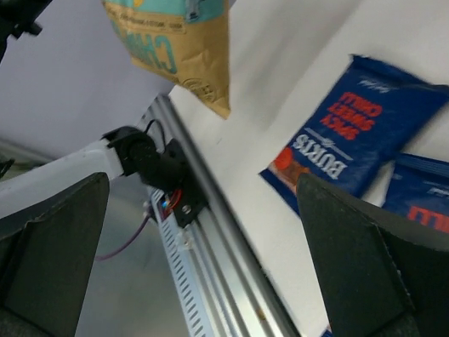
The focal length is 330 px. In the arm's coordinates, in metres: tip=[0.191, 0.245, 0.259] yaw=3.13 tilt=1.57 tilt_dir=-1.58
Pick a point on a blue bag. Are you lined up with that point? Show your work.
Blue bag: pixel (431, 191)
Spot straight below the gripper: (416, 288)
Gap right in the image ~ 0.047 m
Gap up in the image ~ 0.062 m
Image right, in the arm's axes = (cos(yaw), sin(yaw)) = (cos(3.13), sin(3.13)) = (-1.000, 0.012)
Image up, in the arm's axes = (-sin(yaw), cos(yaw)) = (-0.012, -1.000)
Move = gap right * image right + gap up * image up = 0.047 * (-1.000, 0.012) + 0.062 * (-0.012, -1.000) = (-0.048, -0.061) m
Target = tip + move = (0.191, 0.245) + (-0.048, -0.061) = (0.143, 0.184) m
Length of the move = sqrt((-0.048)**2 + (-0.061)**2) = 0.078 m
Lined up (within 0.02 m)? 0.078 >= 0.02, so no
